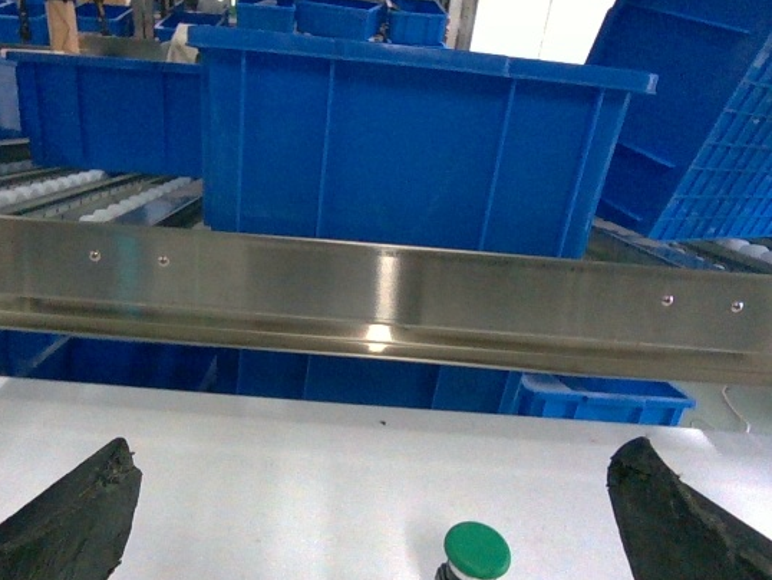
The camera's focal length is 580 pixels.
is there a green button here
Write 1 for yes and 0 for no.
1
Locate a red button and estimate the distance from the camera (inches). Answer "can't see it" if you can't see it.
can't see it
